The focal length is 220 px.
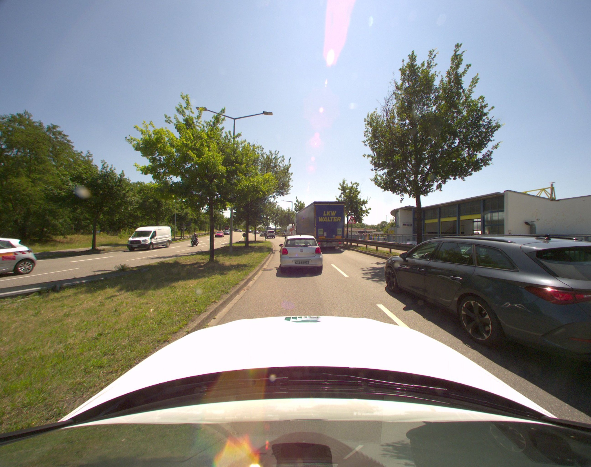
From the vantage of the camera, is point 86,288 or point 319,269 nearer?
point 86,288

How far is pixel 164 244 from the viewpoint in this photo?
1006 inches

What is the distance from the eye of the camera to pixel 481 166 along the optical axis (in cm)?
937

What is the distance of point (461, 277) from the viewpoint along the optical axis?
3256mm

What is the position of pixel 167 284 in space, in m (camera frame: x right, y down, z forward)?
(-3.70, 1.45, 6.18)

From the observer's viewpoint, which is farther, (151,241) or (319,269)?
(151,241)

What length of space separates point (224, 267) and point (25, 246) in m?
8.65

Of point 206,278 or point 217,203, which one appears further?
point 217,203

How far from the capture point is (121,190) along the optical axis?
2152 centimetres

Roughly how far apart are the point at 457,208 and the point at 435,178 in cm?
1911

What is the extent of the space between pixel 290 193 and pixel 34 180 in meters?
26.8

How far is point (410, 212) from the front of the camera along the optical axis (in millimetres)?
34843

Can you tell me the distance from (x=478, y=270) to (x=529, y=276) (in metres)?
0.60

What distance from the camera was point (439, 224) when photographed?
96.7 feet

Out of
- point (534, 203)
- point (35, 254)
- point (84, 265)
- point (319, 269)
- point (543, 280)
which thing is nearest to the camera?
point (543, 280)

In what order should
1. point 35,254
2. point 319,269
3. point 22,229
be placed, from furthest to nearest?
1. point 22,229
2. point 35,254
3. point 319,269

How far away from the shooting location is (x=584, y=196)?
21782 mm

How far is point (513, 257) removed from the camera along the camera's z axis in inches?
106

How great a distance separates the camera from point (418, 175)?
10752mm

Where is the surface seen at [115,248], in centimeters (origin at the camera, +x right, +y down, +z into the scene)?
(-1920, 171, 2308)

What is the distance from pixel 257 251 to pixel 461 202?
82.1 ft

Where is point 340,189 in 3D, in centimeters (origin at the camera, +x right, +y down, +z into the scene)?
(441, -451, 2373)

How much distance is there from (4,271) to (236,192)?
9.23 meters
